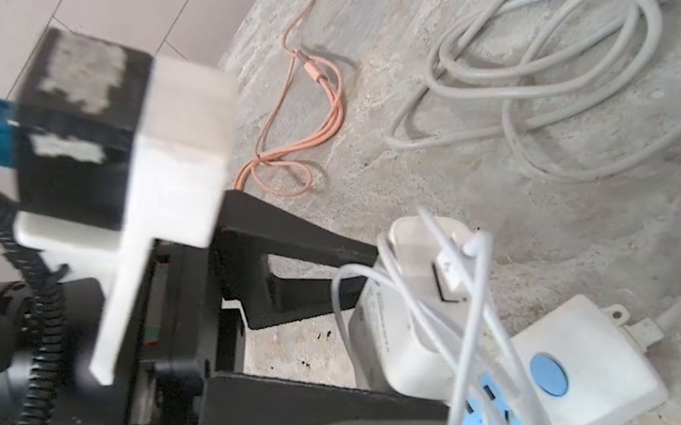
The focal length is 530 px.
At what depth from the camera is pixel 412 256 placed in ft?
0.541

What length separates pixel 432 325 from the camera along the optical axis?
15.4 cm

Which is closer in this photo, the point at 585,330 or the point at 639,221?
the point at 585,330

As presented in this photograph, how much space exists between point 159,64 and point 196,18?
0.615 meters

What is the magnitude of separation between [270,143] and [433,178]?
18.3 centimetres

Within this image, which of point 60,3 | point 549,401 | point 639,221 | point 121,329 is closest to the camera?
point 121,329

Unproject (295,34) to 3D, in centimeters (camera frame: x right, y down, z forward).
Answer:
(-5.4, -17.0, 56.8)

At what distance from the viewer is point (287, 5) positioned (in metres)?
0.602

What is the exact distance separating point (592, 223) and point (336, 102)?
0.222 m

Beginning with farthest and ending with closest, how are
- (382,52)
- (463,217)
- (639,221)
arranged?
(382,52)
(463,217)
(639,221)

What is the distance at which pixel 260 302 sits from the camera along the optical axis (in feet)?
0.707

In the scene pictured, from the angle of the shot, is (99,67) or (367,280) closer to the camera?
(99,67)

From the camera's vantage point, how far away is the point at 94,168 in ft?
0.331

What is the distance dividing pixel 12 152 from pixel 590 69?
0.332 m

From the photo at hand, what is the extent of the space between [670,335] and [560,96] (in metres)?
0.153

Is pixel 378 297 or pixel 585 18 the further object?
pixel 585 18

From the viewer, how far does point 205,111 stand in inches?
4.32

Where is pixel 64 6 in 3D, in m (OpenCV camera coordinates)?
(-0.317, -0.220, 0.570)

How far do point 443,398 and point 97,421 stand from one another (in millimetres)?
111

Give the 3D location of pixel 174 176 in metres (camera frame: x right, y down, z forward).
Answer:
(-0.035, -0.007, 0.104)

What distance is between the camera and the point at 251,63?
59.5 centimetres

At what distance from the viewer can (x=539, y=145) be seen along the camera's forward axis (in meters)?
0.369

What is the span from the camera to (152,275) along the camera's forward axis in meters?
0.168
